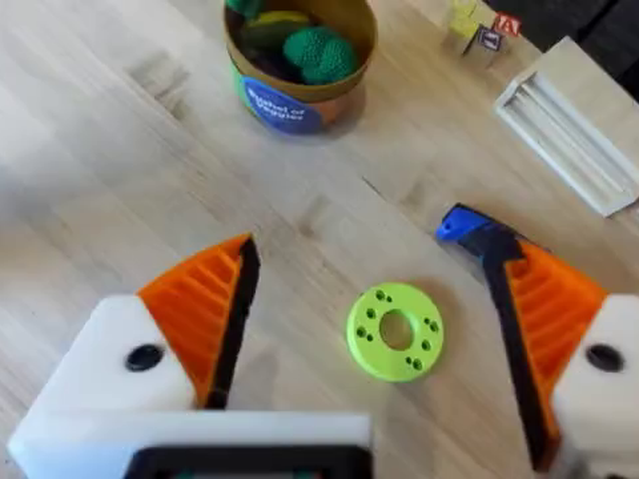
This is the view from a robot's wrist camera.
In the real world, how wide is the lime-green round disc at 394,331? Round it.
Just about 3 inches.
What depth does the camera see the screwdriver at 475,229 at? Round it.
Approximately 19 inches.
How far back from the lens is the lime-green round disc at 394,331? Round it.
The lime-green round disc at 394,331 sits about 18 inches away.
